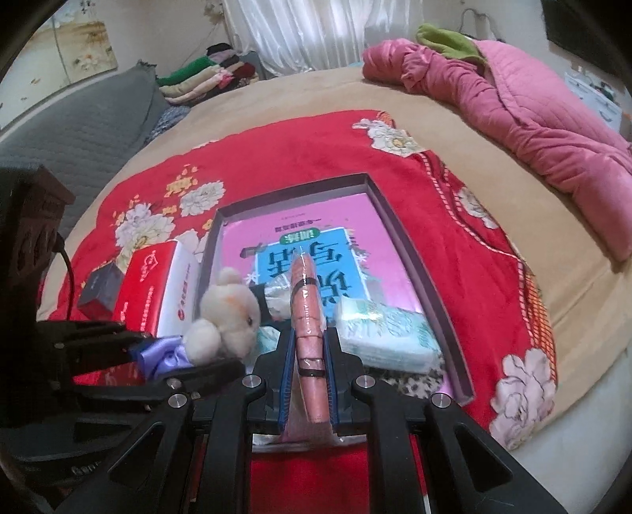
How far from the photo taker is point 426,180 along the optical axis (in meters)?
0.311

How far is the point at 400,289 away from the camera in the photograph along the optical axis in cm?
23.1

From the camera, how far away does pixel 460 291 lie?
0.677ft

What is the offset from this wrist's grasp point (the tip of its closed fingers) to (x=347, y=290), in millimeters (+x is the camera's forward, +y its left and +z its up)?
(113, -35, 16)

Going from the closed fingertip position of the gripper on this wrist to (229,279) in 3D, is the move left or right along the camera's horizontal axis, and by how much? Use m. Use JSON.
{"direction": "left", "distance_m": 0.049}

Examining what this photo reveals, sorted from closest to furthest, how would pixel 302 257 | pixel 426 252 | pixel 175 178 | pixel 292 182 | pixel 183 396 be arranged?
1. pixel 183 396
2. pixel 302 257
3. pixel 426 252
4. pixel 292 182
5. pixel 175 178

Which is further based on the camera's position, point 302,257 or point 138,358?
point 302,257

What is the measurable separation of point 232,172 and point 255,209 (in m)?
0.191

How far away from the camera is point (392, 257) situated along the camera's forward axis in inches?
10.11

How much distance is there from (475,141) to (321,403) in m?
0.611

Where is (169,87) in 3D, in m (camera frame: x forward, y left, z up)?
(1.219, 1.072, 1.382)

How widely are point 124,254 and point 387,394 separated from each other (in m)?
0.494

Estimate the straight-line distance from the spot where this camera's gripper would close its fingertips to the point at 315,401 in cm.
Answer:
3.8

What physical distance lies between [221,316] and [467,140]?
1.948ft

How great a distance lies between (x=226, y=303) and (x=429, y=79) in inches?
35.84

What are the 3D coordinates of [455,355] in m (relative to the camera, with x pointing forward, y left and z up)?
(0.159, -0.113, -0.066)

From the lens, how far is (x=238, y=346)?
130 millimetres

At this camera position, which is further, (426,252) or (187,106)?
(187,106)

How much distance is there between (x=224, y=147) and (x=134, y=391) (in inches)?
23.82

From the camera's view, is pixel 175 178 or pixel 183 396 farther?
pixel 175 178

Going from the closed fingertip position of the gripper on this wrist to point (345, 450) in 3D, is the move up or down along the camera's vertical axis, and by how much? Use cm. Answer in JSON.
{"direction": "down", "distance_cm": 10.6}

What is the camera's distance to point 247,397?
0.071m

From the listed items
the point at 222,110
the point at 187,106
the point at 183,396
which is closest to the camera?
the point at 183,396

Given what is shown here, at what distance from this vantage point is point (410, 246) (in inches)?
8.98

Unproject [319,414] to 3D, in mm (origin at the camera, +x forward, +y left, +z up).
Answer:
(94, -4, -63)

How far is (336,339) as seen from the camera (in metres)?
0.109

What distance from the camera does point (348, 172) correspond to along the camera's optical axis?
365mm
